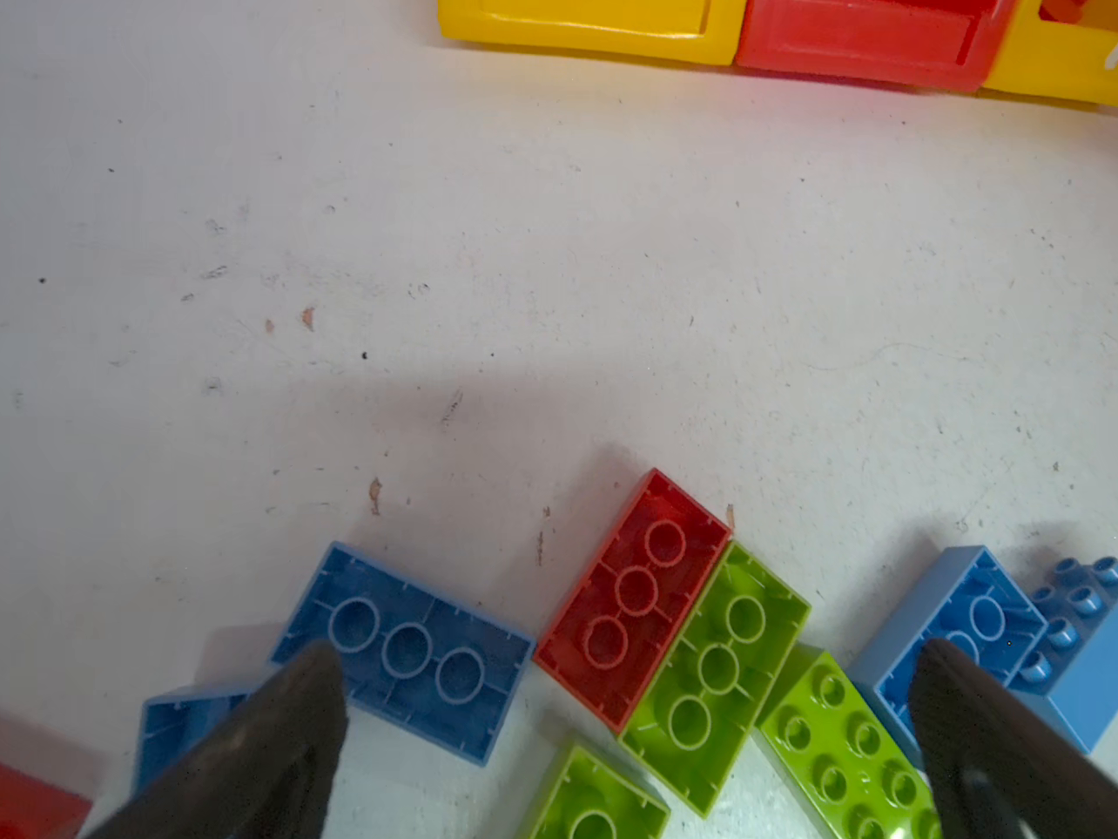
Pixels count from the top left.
Q: quick check: the blue brick near (434, 664) or the blue lego near (967, 605) closer to cam?
A: The blue brick.
Q: Does a 0.06 m opening suffice to grasp the green lego near (689, 726) across its width?
A: Yep.
Q: How long is the blue brick near (434, 664) from one end to the other? [meters]
A: Approx. 0.064 m.
Q: Distance of the green lego near (689, 726) from the lens? [meters]
A: Approx. 0.174 m.
